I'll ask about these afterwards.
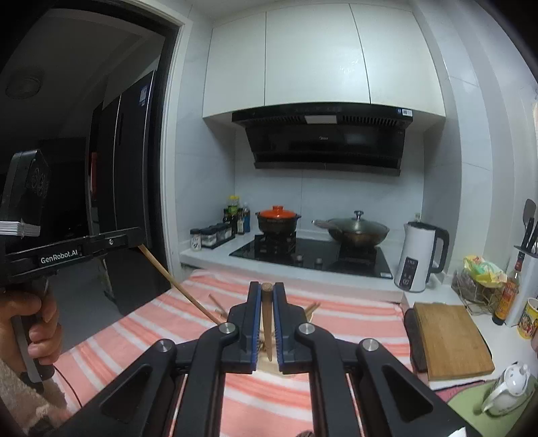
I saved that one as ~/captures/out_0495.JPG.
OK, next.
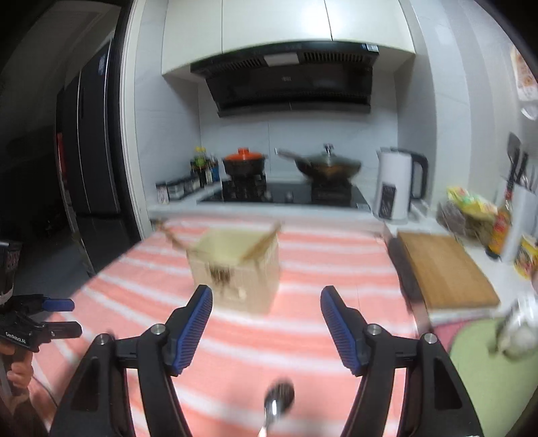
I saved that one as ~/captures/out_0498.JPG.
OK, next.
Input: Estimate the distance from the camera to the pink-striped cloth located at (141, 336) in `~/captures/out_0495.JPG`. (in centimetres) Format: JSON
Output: {"value_cm": 46.3}
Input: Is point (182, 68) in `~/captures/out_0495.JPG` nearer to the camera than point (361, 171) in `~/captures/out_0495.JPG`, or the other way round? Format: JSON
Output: {"value": "point (182, 68) in `~/captures/out_0495.JPG`"}
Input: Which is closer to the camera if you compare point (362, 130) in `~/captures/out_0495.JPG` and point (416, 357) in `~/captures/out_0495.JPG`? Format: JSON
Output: {"value": "point (416, 357) in `~/captures/out_0495.JPG`"}
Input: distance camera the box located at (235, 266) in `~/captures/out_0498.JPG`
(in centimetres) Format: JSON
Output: {"value_cm": 33.9}
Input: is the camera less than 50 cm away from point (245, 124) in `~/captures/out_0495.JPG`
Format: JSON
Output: {"value": false}
